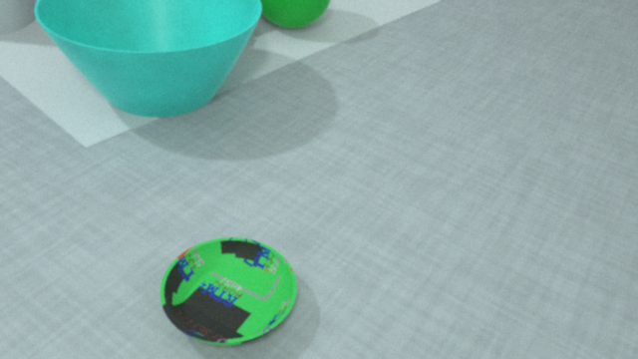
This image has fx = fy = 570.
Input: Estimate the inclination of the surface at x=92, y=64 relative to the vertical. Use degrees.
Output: 25°.
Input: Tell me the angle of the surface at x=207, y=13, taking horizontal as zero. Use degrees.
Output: 63°.
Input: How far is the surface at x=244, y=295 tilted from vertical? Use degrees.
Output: 90°.
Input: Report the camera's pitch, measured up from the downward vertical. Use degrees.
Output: 51°.
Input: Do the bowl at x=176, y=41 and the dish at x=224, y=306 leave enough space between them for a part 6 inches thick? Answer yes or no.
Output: No.
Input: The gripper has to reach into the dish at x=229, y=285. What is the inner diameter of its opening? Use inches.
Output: 2 inches.
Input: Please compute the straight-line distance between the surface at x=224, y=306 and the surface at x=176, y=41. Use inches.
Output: 9 inches.
